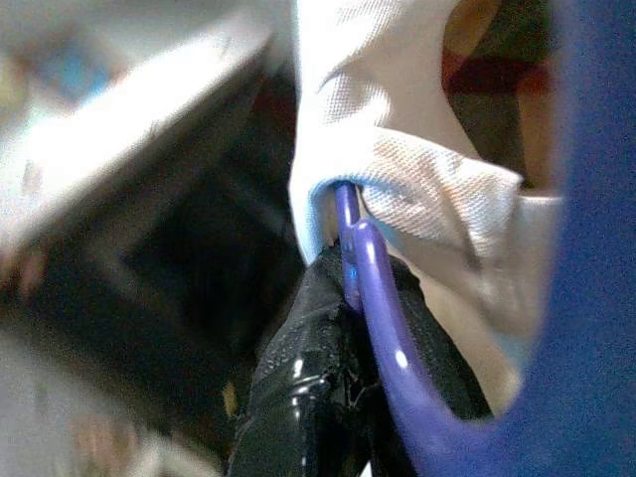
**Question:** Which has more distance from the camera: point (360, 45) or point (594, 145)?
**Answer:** Point (360, 45).

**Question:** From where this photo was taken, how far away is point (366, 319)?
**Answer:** Approximately 6.7 centimetres.

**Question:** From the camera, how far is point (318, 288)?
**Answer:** Approximately 7.5 centimetres.

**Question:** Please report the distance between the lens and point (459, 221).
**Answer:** Approximately 9.1 centimetres.

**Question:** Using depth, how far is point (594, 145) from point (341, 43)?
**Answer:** Approximately 6.8 centimetres.

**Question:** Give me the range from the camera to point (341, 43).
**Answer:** Approximately 10.6 centimetres.

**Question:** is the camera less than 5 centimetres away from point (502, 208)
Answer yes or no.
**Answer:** No.

